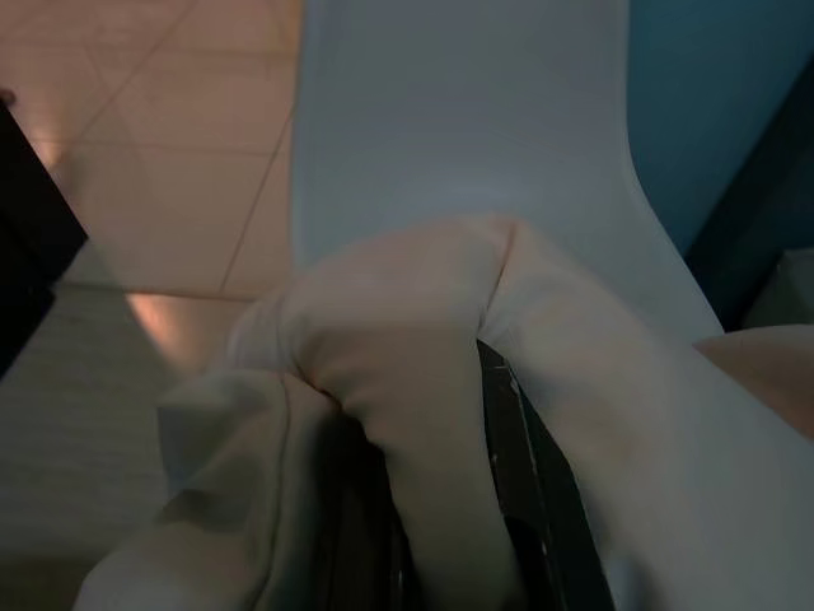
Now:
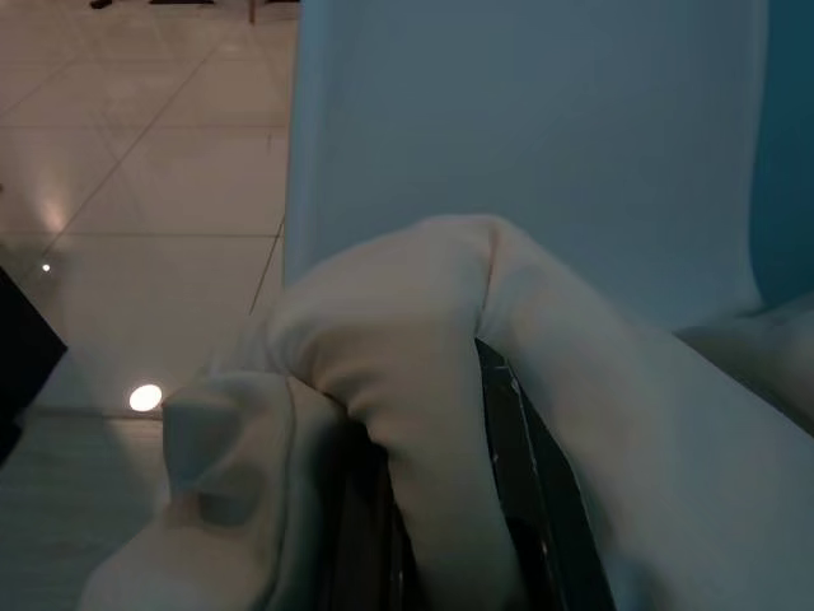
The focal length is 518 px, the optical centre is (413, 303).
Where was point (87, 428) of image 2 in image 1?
[109, 300]
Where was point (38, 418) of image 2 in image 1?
[67, 290]
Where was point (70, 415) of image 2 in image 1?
[94, 290]
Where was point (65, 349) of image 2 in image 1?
[87, 237]
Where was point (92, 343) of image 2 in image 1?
[110, 234]
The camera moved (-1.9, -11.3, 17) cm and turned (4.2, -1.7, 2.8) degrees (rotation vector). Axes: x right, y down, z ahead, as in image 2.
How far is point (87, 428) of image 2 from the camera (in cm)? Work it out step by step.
In image 1: (109, 300)
Lens distortion: small
Corrected for the turn = (109, 300) rotated by (-4.2, 1.7, -2.8) degrees = (129, 352)
Parallax in y = 352 − 428 = -76 px
Pixels from centre = 352 − 303 = 49 px
Depth = (focal length × move down − pixels from centre × move ahead) ÷ parallax = (518 × (-11.3) − 49 × 17) ÷ (-76) = (-5853.4 − 833) ÷ (-76) = -6686.4 ÷ (-76) = 88.0 cm
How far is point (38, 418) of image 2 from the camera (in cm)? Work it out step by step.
In image 1: (67, 290)
Lens distortion: small
Corrected for the turn = (67, 290) rotated by (-4.2, 1.7, -2.8) degrees = (89, 344)
Parallax in y = 344 − 418 = -74 px
Pixels from centre = 344 − 303 = 41 px
Depth = (focal length × move down − pixels from centre × move ahead) ÷ parallax = (518 × (-11.3) − 41 × 17) ÷ (-74) = (-5853.4 − 697) ÷ (-74) = -6550.4 ÷ (-74) = 88.5 cm
